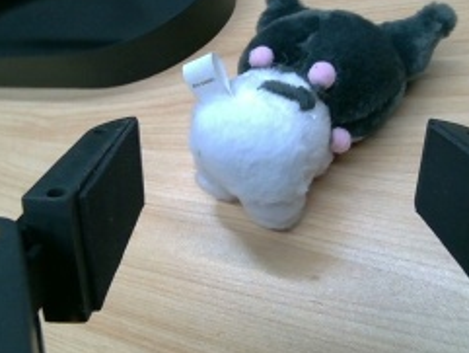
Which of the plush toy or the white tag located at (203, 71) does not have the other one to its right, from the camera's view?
the plush toy
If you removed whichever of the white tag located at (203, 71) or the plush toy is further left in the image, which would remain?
the plush toy
